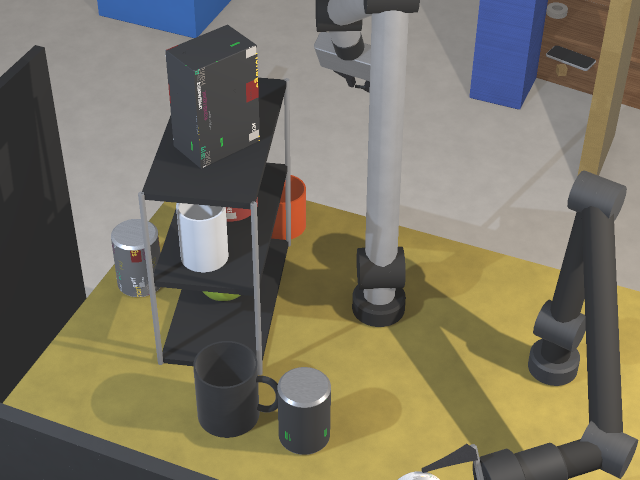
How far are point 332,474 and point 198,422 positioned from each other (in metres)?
0.215

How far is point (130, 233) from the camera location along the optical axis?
6.301 feet

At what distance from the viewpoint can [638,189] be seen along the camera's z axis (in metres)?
3.264

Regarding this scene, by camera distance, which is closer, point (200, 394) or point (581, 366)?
point (200, 394)

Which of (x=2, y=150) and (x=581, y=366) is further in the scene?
(x=2, y=150)

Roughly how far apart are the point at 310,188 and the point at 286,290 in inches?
50.81

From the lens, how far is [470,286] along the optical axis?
1996 mm

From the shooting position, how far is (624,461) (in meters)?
1.564

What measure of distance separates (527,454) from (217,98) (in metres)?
0.617

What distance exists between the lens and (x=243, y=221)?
1.848 metres

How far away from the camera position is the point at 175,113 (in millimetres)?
1671

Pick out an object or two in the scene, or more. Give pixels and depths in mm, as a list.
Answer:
- can [133, 256]: 1906 mm

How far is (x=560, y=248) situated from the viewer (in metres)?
3.086

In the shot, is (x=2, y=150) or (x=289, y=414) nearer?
(x=289, y=414)

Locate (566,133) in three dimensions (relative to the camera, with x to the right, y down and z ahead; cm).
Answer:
(69.5, -30.0, 344.9)

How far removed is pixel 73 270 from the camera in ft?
8.272

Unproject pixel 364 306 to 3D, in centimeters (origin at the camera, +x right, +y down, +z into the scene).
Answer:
(6.9, 10.4, 190.9)

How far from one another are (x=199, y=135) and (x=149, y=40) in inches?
87.81
